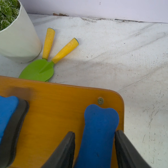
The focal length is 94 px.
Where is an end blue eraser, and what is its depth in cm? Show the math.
Position in the image: (99, 120)
Edge pixels: (82, 135), (113, 141)
Span in pixels = sqrt((113 - 82)**2 + (141 - 135)**2) = 32 px
True span ~ 3.0 cm
Distance from the camera = focal length * true span / span in pixels = 94 * 3.0 / 32 = 8.8 cm
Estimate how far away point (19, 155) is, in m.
0.106
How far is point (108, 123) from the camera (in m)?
0.094
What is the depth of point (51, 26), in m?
0.371
